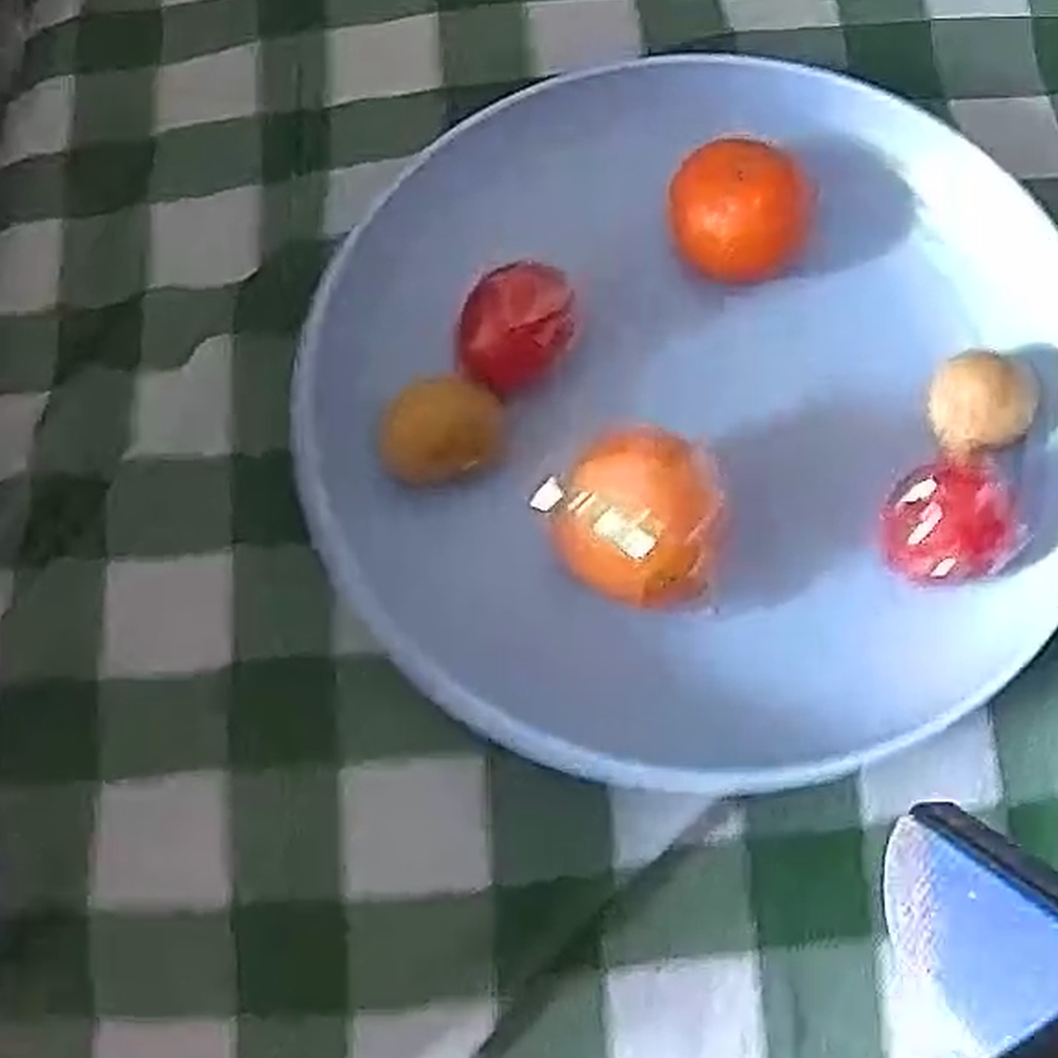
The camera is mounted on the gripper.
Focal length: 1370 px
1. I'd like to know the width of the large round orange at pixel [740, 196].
36 mm
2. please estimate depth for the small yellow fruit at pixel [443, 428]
324 mm
